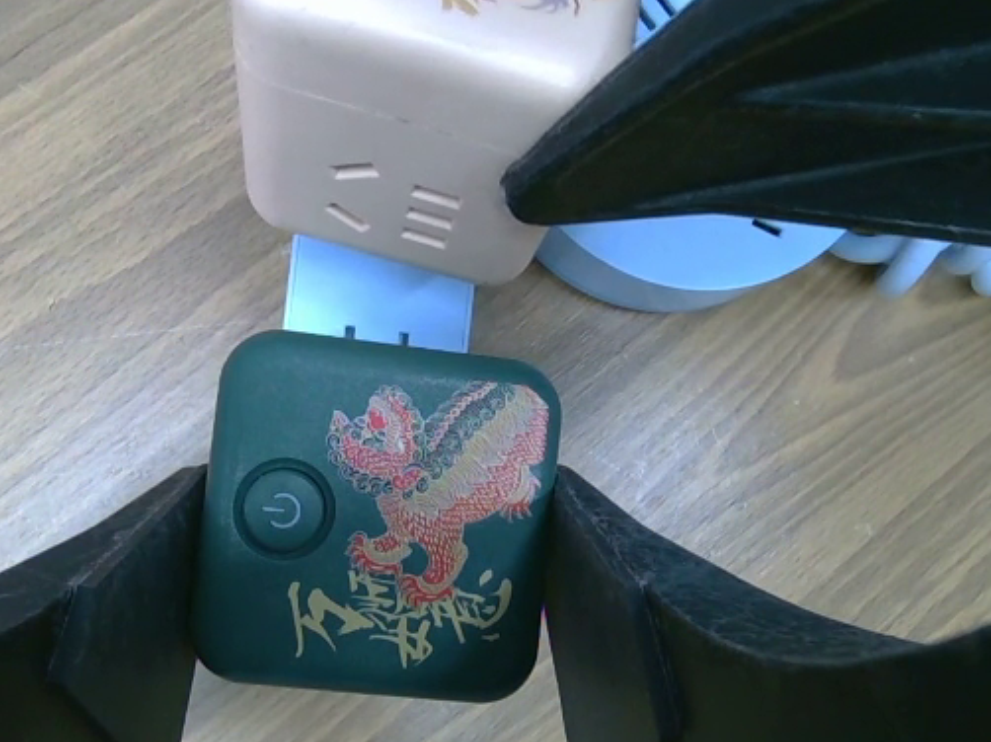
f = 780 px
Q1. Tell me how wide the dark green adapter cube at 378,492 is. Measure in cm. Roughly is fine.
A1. 5 cm

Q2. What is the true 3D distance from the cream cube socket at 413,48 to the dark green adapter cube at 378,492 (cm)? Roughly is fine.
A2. 6 cm

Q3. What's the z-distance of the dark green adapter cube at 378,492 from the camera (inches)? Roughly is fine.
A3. 5 in

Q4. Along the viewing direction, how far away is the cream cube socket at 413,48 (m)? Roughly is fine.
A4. 0.10 m

